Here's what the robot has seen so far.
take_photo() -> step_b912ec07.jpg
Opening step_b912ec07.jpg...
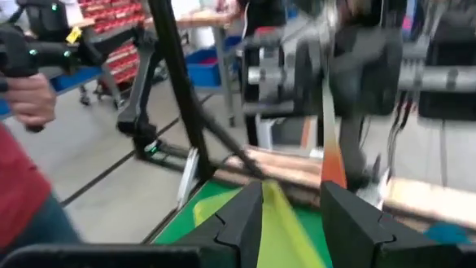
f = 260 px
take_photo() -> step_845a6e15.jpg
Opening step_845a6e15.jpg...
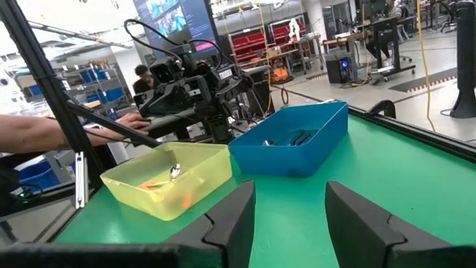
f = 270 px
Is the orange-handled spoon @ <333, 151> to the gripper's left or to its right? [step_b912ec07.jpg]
right
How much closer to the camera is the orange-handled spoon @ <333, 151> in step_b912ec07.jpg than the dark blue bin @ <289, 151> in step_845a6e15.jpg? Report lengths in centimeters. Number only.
30.6
